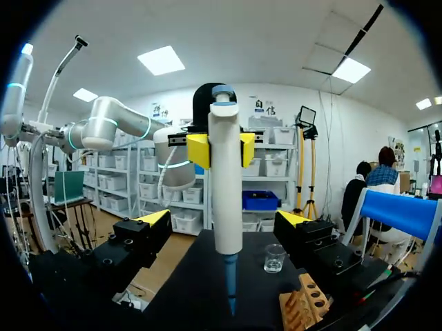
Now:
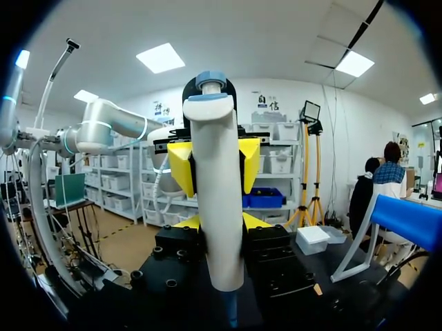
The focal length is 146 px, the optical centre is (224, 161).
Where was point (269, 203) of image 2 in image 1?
[265, 205]
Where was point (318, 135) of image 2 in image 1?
[313, 139]
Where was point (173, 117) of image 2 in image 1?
[170, 119]
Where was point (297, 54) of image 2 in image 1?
[294, 60]
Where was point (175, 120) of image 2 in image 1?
[173, 122]
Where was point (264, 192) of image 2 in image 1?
[260, 194]
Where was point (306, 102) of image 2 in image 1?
[302, 107]
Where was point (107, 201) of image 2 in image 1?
[103, 201]
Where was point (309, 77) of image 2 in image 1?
[306, 83]
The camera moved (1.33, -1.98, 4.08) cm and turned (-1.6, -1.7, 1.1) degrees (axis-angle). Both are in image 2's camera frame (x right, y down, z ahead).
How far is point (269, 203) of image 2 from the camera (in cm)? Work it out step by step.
Match in image 1: (265, 205)
Lens distortion: small
Corrected for the turn = (265, 205) rotated by (1.6, 1.7, -1.1) degrees = (270, 200)
Shift in y = 200 − 203 = -3 px, too small to triangulate
Depth ≈ 166.8 cm
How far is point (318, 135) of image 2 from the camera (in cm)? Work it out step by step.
Match in image 1: (313, 139)
Lens distortion: too large to triangulate
Depth ≈ 170.5 cm
